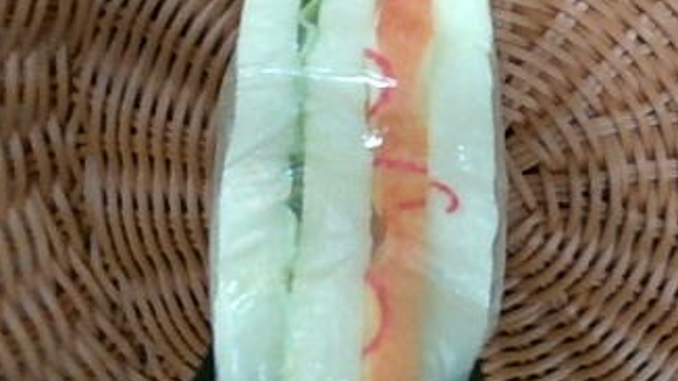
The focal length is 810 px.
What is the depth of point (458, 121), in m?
0.141
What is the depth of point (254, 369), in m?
0.121
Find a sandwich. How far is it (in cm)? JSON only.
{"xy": [354, 221], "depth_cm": 13.1}
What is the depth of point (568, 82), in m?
0.211
